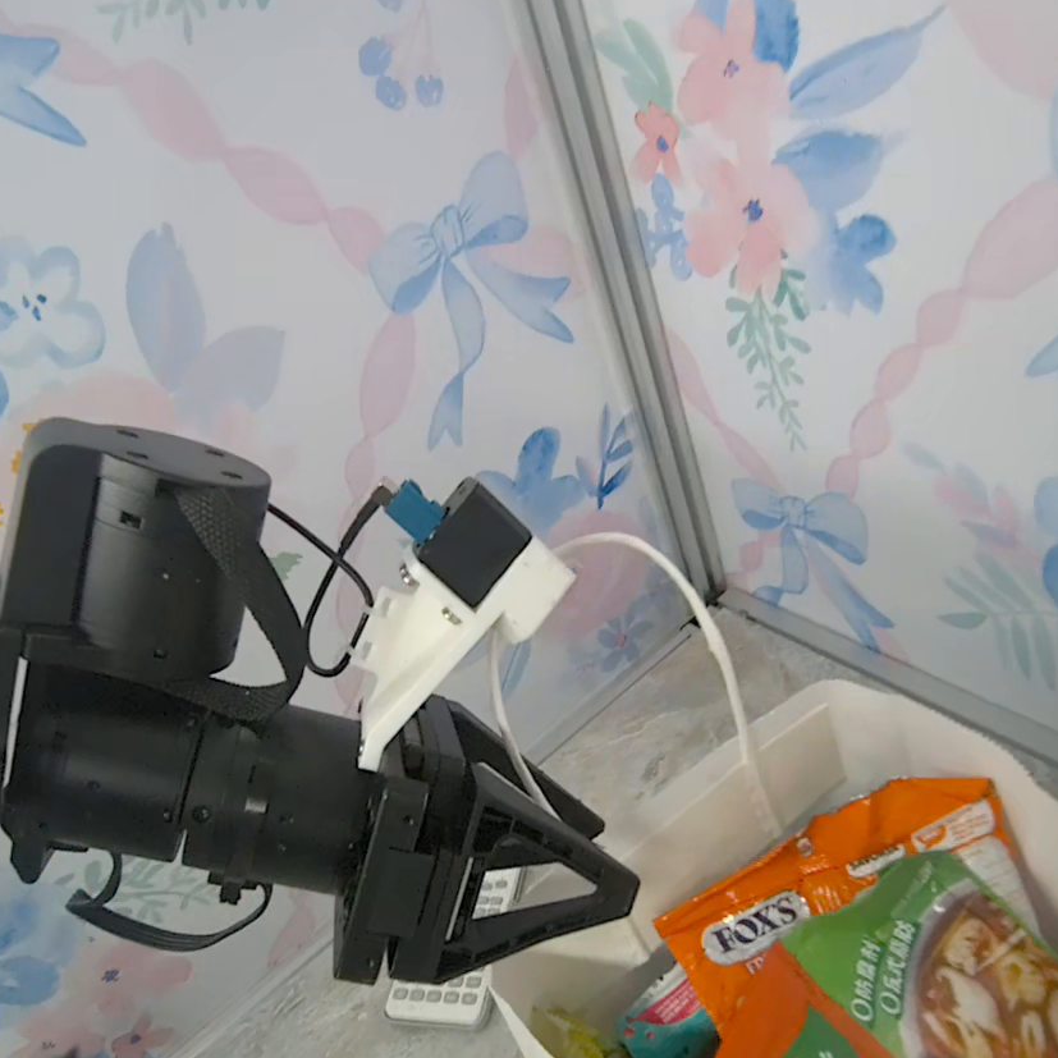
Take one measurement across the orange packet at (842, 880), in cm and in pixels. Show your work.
Actual size ~ 12.8 cm
Edges: (684, 972), (995, 793)
Apparent size = sqrt((995 - 684)**2 + (972 - 793)**2) = 359 px
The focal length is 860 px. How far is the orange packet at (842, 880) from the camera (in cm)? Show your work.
Depth = focal length * actual size / apparent size = 860 * 12.8 / 359 = 30.7 cm
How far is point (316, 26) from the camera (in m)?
0.55
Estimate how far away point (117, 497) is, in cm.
24.3
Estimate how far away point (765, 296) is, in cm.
62.5
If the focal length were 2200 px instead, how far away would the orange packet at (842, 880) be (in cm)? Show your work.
Depth = focal length * actual size / apparent size = 2200 * 12.8 / 359 = 78.4 cm
